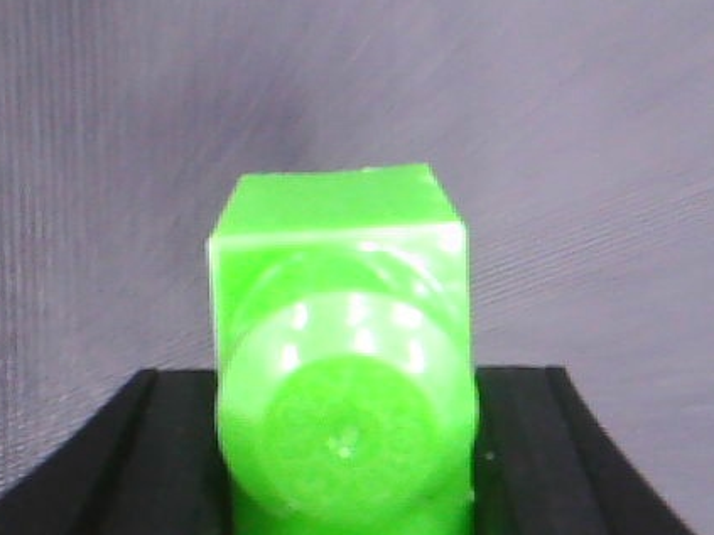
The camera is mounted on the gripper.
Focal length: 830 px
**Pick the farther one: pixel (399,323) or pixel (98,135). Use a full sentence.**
Between pixel (399,323) and pixel (98,135), the object deeper in the scene is pixel (98,135).

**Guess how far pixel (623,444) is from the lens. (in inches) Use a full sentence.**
The depth of pixel (623,444) is 7.9 in.

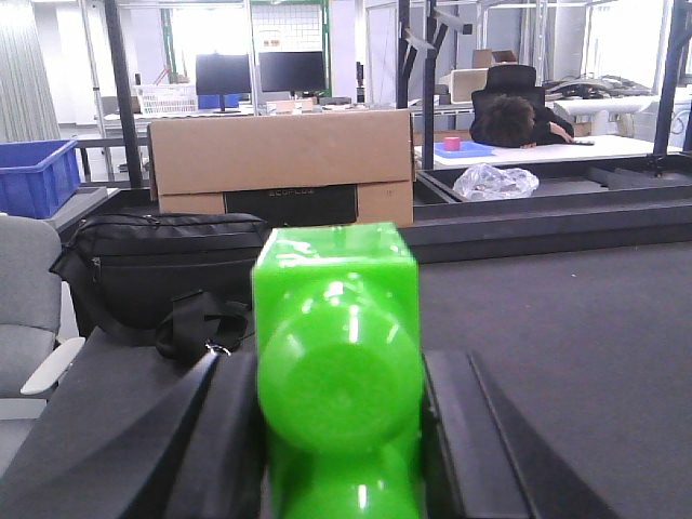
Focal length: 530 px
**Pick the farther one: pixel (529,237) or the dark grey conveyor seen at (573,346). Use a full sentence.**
Between pixel (529,237) and the dark grey conveyor seen at (573,346), the object deeper in the scene is pixel (529,237).

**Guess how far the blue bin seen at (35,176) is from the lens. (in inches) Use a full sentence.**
The depth of the blue bin seen at (35,176) is 55.0 in.

